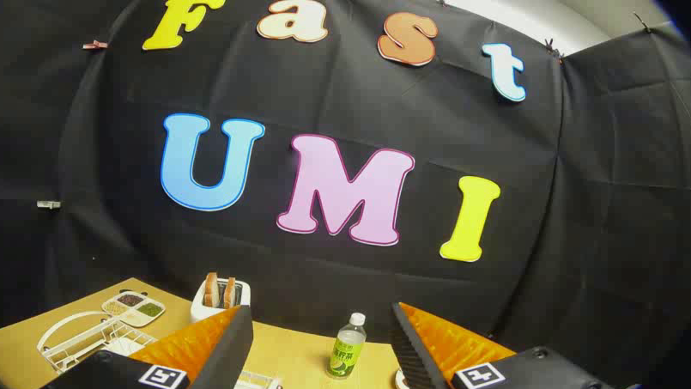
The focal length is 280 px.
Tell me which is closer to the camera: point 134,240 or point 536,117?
point 134,240

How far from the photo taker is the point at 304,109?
761 millimetres

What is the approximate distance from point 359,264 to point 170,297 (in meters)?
0.594

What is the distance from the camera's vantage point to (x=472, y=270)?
83.3 cm

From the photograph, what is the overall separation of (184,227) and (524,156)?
1.148m

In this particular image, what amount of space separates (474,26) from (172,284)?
152.4cm

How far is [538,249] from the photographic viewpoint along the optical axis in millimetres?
863

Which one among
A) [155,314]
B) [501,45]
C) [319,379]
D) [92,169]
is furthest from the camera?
[501,45]

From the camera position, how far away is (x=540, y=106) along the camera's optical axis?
0.848m

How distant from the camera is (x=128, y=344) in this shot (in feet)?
1.273

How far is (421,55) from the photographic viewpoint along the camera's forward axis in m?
0.798

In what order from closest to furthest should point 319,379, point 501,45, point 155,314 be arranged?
point 319,379 < point 155,314 < point 501,45

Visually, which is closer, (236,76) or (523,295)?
(236,76)

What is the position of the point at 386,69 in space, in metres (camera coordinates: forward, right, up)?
(0.784, 0.133, 0.443)

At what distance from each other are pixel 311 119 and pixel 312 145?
86mm

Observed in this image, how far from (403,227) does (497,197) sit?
13.71 inches

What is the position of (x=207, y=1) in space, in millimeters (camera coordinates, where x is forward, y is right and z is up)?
(706, -497, 836)

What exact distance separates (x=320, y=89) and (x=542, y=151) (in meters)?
0.827

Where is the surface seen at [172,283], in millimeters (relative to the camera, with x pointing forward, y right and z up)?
(749, -561, -336)

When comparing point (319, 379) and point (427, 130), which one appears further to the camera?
point (427, 130)

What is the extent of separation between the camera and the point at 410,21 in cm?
78.8

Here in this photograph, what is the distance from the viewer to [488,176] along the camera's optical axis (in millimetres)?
829

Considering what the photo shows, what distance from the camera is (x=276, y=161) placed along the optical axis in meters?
0.758
